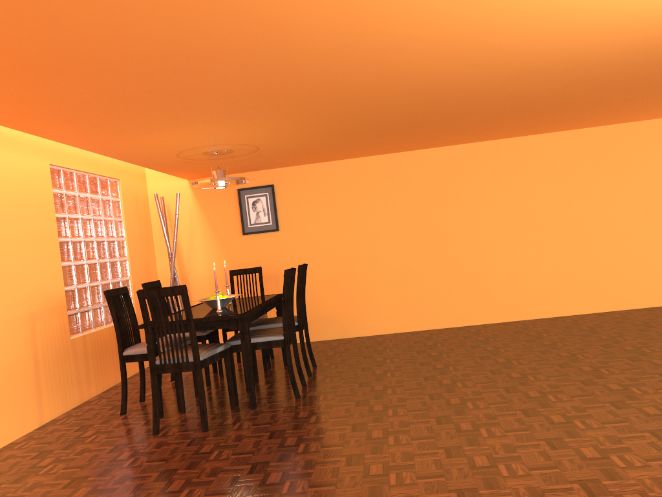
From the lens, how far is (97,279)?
4.56 m

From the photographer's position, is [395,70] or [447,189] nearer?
[395,70]

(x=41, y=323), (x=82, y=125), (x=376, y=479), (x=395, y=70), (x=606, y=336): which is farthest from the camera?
(x=606, y=336)

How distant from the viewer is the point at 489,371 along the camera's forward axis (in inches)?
145

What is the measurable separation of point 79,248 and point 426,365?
107 inches

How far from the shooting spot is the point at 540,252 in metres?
5.37

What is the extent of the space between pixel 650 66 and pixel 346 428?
263 cm

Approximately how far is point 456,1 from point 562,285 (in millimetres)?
3970

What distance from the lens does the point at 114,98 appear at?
2664mm

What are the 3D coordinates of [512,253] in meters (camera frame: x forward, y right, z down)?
(5.39, 1.71, 0.05)

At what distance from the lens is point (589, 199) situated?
5320 mm

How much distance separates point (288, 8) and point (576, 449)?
1.99m

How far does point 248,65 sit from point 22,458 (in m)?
2.33

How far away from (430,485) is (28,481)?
1853 millimetres

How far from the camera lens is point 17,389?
11.2 feet

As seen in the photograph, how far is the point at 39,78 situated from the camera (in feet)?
7.47

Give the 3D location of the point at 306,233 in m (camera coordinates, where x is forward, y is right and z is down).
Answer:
(5.57, -0.24, -0.14)

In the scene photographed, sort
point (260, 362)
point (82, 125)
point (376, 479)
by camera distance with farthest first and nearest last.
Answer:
point (260, 362) > point (82, 125) > point (376, 479)

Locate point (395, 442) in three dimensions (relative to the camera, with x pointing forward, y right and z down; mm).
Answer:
(2596, 291, 880)

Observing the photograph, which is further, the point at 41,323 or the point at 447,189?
the point at 447,189

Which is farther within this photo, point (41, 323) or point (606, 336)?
point (606, 336)

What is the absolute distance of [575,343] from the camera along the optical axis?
415cm

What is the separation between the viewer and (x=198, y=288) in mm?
5677
